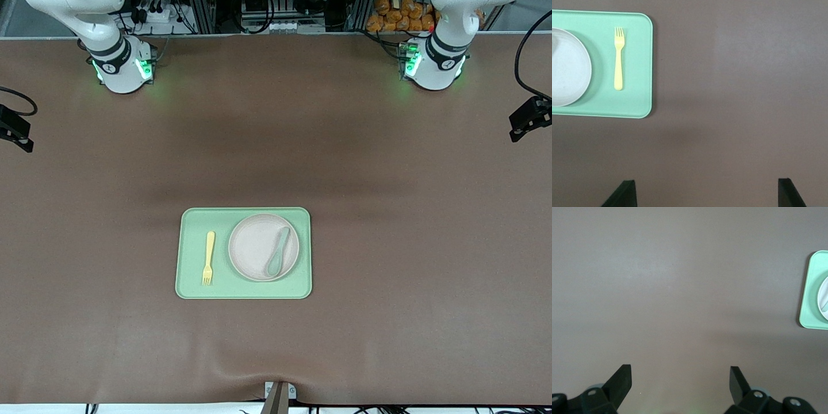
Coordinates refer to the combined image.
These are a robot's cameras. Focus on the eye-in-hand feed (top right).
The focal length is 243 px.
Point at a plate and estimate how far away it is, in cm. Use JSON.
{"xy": [559, 72], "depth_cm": 62.3}
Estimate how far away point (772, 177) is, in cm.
64.9
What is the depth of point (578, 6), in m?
0.606
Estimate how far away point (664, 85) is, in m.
0.626
